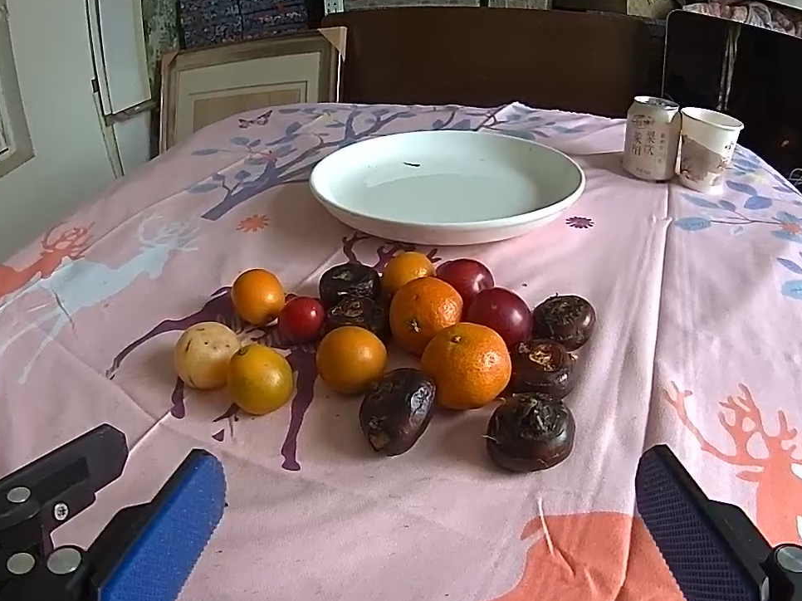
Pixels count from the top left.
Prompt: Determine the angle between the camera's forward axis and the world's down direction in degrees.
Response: 55

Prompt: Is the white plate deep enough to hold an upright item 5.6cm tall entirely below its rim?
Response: no

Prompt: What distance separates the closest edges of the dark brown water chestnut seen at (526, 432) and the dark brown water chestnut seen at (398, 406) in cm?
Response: 2.8

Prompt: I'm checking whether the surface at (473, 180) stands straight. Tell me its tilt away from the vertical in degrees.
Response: 87

